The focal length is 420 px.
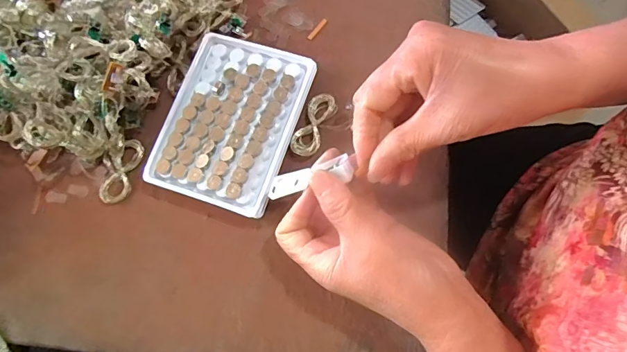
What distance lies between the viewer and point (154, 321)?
1.003 feet

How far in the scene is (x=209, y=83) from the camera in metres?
0.331

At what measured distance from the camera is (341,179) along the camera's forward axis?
0.256 meters

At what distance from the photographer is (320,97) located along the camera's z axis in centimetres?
33.2

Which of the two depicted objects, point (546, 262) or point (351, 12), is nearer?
point (546, 262)

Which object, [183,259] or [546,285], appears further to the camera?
[183,259]

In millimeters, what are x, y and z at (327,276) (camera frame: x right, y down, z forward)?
(9, 60, 254)

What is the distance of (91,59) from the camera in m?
0.318

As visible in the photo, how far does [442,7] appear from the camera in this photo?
1.153 feet

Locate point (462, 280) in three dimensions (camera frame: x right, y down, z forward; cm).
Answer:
(9.0, 6.3, 25.5)

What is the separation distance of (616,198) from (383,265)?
0.433 feet

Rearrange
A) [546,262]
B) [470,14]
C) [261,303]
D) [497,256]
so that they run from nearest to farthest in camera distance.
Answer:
1. [546,262]
2. [261,303]
3. [497,256]
4. [470,14]

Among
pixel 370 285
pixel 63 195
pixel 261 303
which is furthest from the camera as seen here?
pixel 63 195

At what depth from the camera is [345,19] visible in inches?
14.02

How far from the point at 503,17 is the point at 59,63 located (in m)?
1.053

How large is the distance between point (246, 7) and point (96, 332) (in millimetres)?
285

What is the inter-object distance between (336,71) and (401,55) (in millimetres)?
121

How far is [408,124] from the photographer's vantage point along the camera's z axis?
0.235 meters

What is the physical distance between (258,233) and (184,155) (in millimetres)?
80

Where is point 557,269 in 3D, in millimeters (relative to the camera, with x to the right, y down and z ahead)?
(149, 57, 258)

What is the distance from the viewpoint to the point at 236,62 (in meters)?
0.336

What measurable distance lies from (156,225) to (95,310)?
0.246 ft

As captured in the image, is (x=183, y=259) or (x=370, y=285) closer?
(x=370, y=285)
